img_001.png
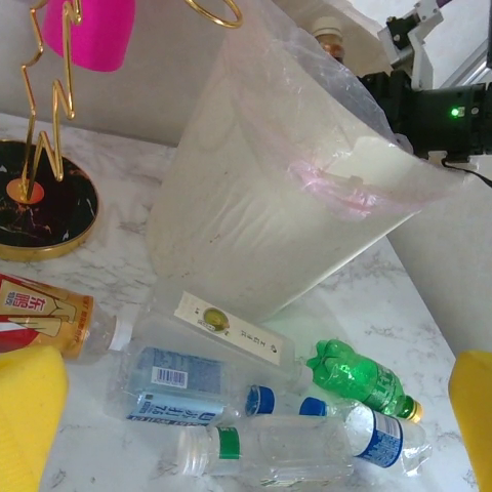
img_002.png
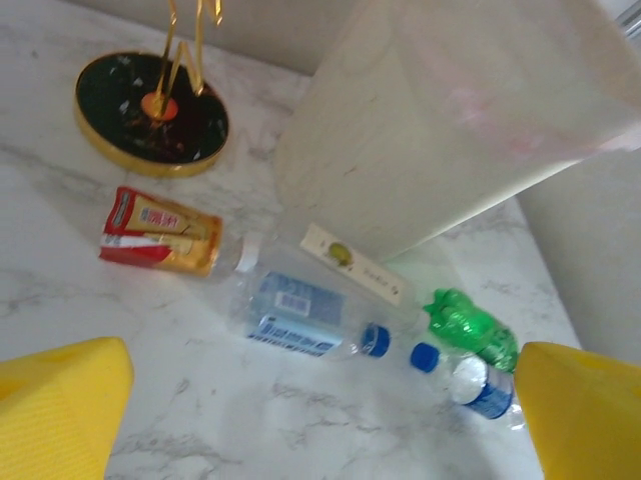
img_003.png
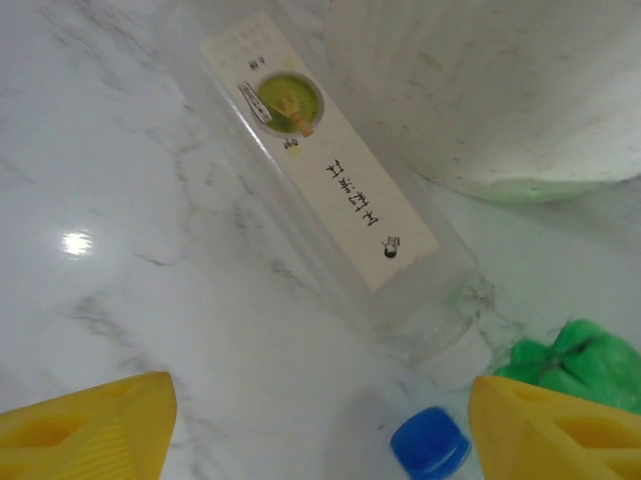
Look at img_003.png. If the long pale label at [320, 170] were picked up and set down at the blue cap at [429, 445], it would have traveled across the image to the right.
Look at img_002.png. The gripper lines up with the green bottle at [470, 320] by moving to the right.
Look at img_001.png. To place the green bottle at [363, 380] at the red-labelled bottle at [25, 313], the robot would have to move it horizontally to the left in the image.
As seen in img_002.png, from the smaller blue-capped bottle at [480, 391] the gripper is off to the left.
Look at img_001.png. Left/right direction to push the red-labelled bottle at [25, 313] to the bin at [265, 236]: right.
